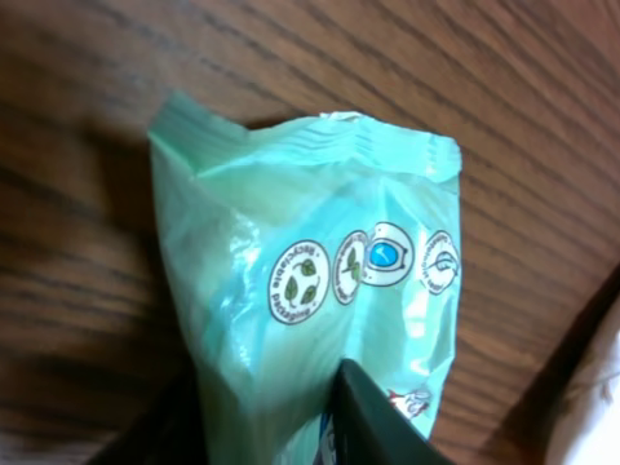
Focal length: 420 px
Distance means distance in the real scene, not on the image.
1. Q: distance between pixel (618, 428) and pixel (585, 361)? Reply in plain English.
Straight-line distance, pixel (618, 428) to pixel (585, 361): 2.6 cm.
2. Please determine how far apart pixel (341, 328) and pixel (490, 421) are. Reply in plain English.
As the crow flies, pixel (341, 328) to pixel (490, 421) is 13.1 cm.
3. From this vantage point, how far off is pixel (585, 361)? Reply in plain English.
Pixel (585, 361) lies at roughly 19.1 cm from the camera.
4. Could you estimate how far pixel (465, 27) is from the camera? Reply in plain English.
The distance between the lens and pixel (465, 27) is 12.2 cm.
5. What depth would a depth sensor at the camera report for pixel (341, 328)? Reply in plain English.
In camera coordinates, pixel (341, 328) has a depth of 8.6 cm.
